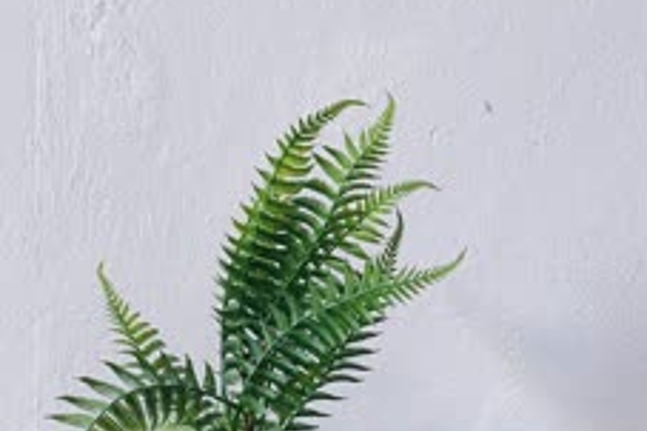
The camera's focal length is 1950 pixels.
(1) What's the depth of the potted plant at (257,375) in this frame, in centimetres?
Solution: 147.5 cm
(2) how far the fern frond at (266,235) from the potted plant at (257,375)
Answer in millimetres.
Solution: 106 mm
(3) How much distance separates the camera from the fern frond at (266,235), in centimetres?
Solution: 147.1 cm
